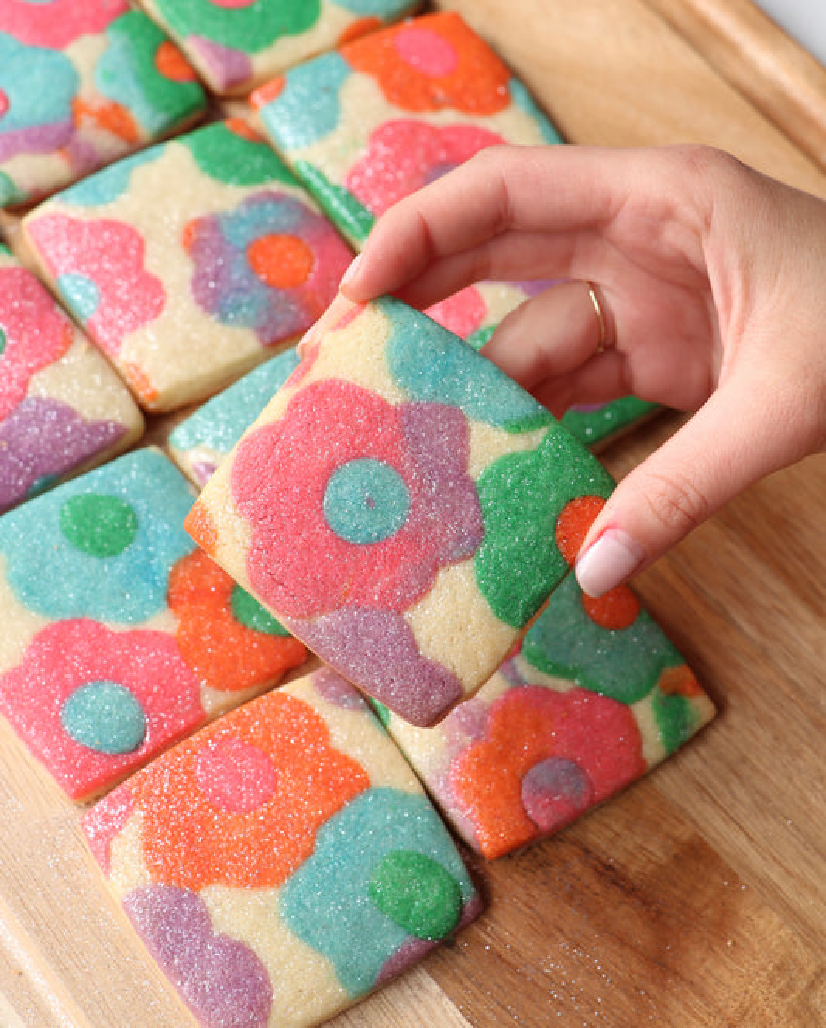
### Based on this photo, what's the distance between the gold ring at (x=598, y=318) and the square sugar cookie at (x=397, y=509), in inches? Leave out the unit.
4.0

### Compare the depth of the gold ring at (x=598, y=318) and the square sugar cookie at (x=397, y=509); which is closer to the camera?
square sugar cookie

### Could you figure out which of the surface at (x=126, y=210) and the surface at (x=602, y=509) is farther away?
surface at (x=126, y=210)

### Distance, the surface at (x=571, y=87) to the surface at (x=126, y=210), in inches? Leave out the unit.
5.4

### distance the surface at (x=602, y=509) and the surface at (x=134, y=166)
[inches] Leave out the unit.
6.9

